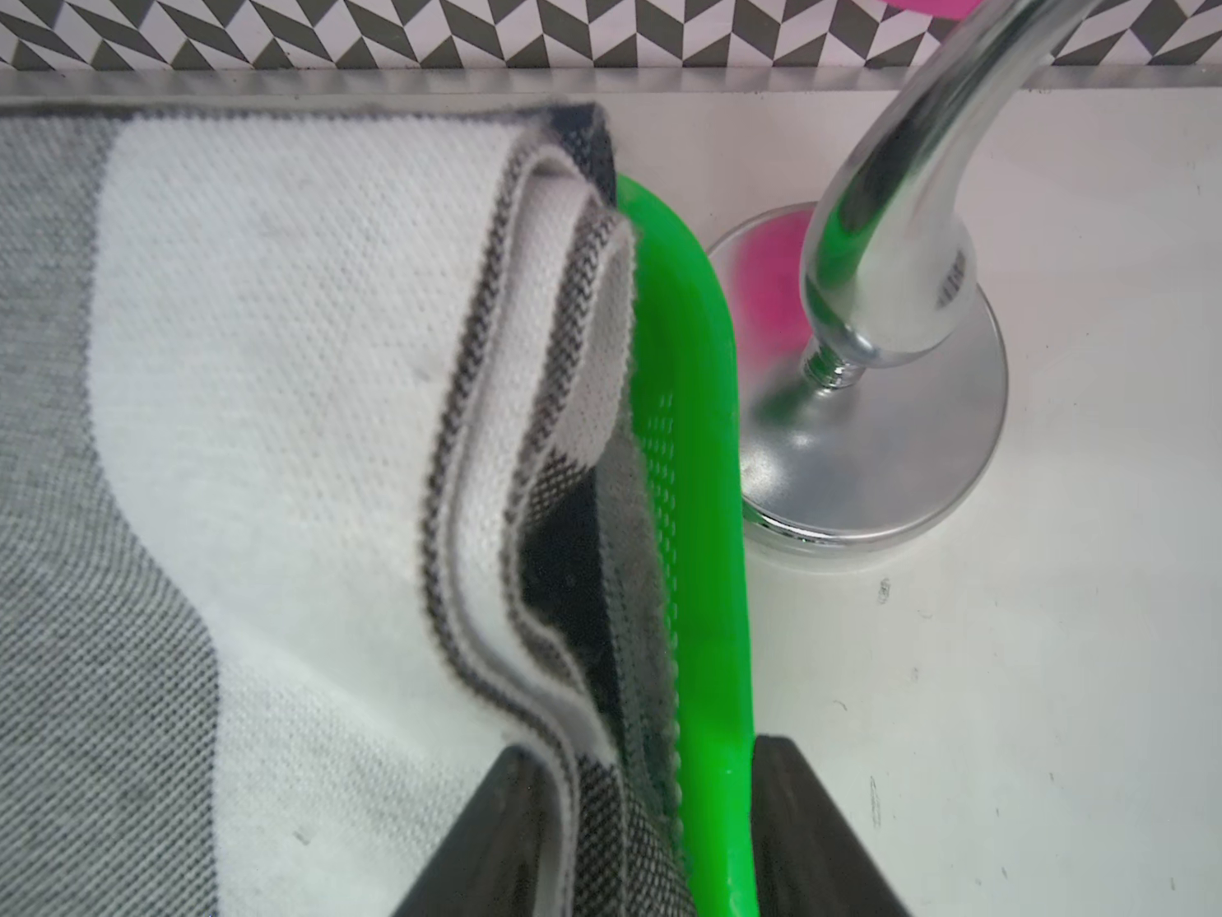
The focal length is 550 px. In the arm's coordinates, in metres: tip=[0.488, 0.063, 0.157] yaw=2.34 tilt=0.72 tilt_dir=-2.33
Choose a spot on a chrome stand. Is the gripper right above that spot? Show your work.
Chrome stand: at (885, 407)
Going straight down, the gripper lands at: (616, 754)
Offset right in the picture ≈ 0.117 m
Offset up in the picture ≈ 0.098 m
Picture right, in the arm's axes = (cos(yaw), sin(yaw)) = (cos(2.34), sin(2.34)) = (-0.696, 0.718)
Picture up, in the arm's axes = (-sin(yaw), cos(yaw)) = (-0.718, -0.696)
Move = offset right × picture right + offset up × picture up = 0.117 × (-0.696, 0.718) + 0.098 × (-0.718, -0.696) = (-0.152, 0.016) m
Target = tip + move = (0.488, 0.063) + (-0.152, 0.016) = (0.336, 0.079) m
Distance to move = √((-0.152)² + 0.016²) = 0.153 m
Lined up (within 0.02 m)? 0.153 ≥ 0.02, so no
